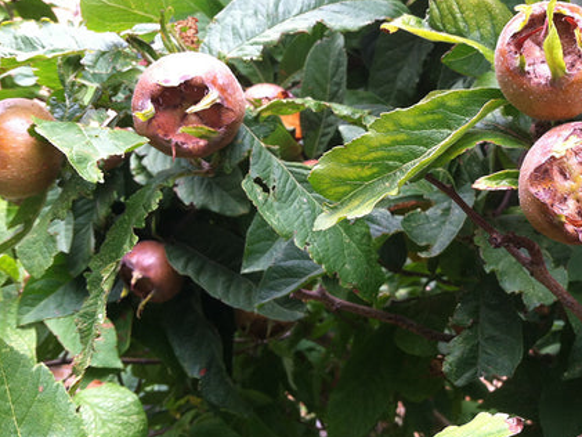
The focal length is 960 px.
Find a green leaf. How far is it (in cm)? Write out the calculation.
Pixel: (293, 14)
Opposite edges: (206, 33), (398, 0)
Size in the image = sqrt((398 - 206)^2 + (33 - 0)^2) = 195 px
True size ≈ 7.6 cm
Distance = focal length * true size / size in the image = 960 * 7.6 / 195 = 37.4 cm
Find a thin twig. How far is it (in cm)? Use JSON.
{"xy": [543, 280], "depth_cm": 30.6}
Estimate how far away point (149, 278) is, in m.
0.390
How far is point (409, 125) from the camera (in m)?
0.284
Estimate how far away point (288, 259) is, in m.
0.369
